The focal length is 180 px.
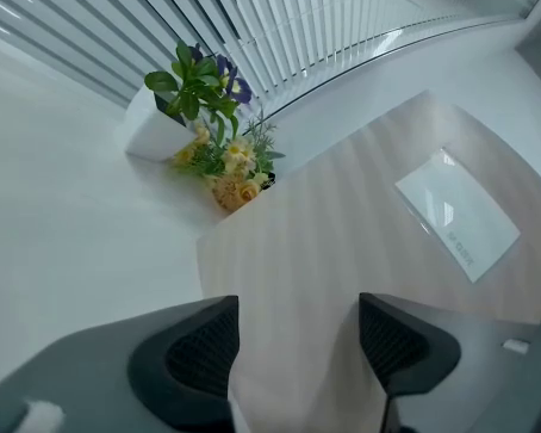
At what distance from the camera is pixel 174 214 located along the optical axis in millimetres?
202

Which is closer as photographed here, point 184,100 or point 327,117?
point 184,100

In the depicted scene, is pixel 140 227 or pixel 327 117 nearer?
pixel 140 227

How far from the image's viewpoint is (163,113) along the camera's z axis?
156 mm

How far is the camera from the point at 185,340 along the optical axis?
0.185 feet

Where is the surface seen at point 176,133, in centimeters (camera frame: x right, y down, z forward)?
(-10.8, -9.1, 18.6)

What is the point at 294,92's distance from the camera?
348mm

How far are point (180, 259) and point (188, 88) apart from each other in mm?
170

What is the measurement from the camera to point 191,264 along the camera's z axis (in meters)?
0.176

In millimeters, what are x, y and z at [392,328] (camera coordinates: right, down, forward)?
(48, 48, 58)

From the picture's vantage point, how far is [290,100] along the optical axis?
35.2cm

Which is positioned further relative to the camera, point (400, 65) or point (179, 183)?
point (400, 65)

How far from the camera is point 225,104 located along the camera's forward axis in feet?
0.580

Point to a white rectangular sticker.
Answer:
(455, 210)

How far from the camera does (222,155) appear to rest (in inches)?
10.86

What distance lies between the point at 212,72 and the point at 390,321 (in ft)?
0.789

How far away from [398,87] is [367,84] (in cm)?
17.4

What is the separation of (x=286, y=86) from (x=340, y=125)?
0.241m
